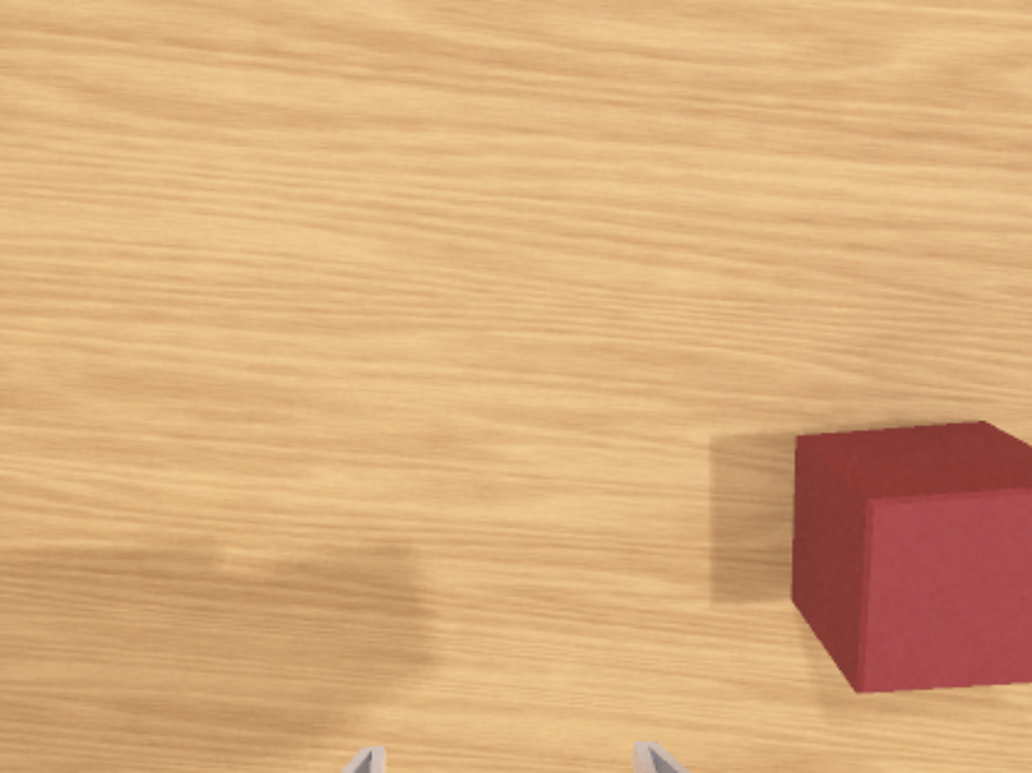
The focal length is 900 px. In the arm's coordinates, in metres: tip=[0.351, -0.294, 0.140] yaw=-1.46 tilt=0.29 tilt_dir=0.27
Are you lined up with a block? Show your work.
Block: pixel (937, 556)
Where the gripper would land: (498, 537)
Offset right in the picture ≈ 0.081 m
Offset up in the picture ≈ 0.015 m (as if seen from straight overhead; perspective puts the point's pixel below the landing spot)
Picture right, in the arm's axes = (cos(yaw), sin(yaw)) = (cos(-1.46), sin(-1.46)) = (0.111, -0.994)
Picture up, in the arm's axes = (-sin(yaw), cos(yaw)) = (0.994, 0.111)
Move = offset right * picture right + offset up * picture up = 0.081 * (0.111, -0.994) + 0.015 * (0.994, 0.111) = (0.024, -0.079) m
Goal = tip + move = (0.351, -0.294) + (0.024, -0.079) = (0.375, -0.373) m
Length of the move = sqrt(0.024^2 + (-0.079)^2) = 0.083 m
Lined up (within 0.02 m)? 0.083 >= 0.02, so no
